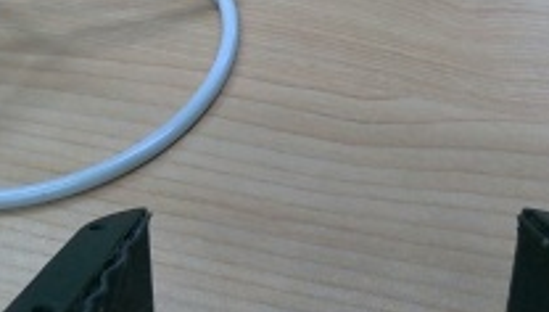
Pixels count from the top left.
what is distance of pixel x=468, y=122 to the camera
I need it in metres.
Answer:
Roughly 0.168 metres from the viewpoint.
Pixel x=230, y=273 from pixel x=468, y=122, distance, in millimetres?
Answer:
My estimate is 83 millimetres.
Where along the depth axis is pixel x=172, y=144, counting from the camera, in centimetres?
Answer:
Depth: 16.6 centimetres.
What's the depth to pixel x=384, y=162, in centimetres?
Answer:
Roughly 16.0 centimetres from the viewpoint.
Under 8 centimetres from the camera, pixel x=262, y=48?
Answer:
nope
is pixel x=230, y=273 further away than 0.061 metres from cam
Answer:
yep
